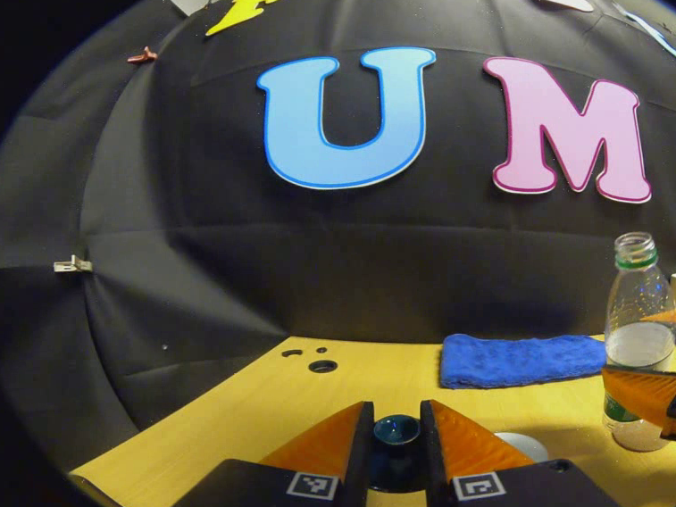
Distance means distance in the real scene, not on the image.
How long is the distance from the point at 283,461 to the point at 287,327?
572 millimetres

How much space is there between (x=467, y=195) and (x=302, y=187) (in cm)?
28.1

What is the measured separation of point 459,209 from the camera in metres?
0.422

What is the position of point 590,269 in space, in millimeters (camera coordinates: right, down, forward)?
(455, 25, 363)

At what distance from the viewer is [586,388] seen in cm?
25.0

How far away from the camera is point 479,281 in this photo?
444 mm

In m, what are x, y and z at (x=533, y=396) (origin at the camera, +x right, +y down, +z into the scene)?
(0.270, 0.234, 0.282)

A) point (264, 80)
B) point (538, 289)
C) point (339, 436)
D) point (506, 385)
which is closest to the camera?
point (339, 436)

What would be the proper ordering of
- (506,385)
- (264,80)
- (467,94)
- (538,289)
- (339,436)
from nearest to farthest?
(339,436)
(506,385)
(467,94)
(538,289)
(264,80)

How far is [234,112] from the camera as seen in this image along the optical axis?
491 millimetres

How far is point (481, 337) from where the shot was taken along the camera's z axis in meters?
0.478

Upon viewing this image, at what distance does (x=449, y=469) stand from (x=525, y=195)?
46.0 centimetres

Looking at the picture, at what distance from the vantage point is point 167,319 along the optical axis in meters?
0.565

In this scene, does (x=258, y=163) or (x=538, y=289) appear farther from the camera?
(x=258, y=163)

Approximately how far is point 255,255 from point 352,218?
8.81 inches

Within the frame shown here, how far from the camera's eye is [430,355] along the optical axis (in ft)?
1.625

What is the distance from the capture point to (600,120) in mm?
288

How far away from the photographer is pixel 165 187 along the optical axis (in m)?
0.567

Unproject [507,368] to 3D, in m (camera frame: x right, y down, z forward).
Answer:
(0.268, 0.212, 0.362)

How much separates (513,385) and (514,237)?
0.904 ft

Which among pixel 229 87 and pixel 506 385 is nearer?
pixel 506 385

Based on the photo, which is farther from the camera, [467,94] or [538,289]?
[538,289]

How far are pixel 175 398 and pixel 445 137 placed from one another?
2.574 feet
